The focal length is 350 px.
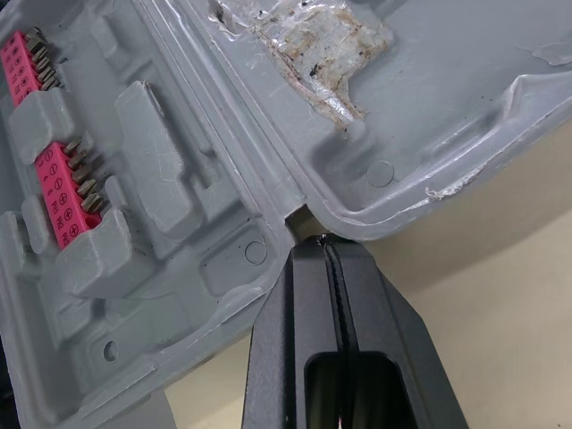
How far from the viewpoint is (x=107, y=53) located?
16.0 centimetres

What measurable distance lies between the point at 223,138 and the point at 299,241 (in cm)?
4.0

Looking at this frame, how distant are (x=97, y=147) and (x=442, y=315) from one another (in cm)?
14.6

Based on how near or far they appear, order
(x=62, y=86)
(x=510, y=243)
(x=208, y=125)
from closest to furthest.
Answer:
1. (x=510, y=243)
2. (x=208, y=125)
3. (x=62, y=86)

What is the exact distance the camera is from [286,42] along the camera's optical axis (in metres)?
0.117

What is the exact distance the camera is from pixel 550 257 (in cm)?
8.8

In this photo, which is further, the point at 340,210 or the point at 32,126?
the point at 32,126

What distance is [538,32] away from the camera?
92 mm

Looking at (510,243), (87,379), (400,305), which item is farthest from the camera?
(87,379)

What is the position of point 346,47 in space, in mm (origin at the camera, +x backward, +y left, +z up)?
(-114, -19, 53)

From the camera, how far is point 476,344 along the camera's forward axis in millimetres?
90

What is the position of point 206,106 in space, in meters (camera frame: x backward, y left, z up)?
(-0.113, 0.026, 0.034)

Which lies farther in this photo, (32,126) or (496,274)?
(32,126)

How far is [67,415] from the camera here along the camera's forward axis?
0.397 ft

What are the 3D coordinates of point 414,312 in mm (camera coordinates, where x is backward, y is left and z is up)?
(-69, -25, -19)

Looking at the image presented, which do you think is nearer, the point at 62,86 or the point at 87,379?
the point at 87,379

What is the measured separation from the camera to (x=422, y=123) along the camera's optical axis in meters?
0.101

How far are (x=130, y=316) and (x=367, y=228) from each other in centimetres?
9.8

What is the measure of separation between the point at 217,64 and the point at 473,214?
0.090 m

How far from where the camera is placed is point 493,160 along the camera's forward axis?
0.252ft

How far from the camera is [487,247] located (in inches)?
3.64

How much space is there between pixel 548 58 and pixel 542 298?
6.1 centimetres
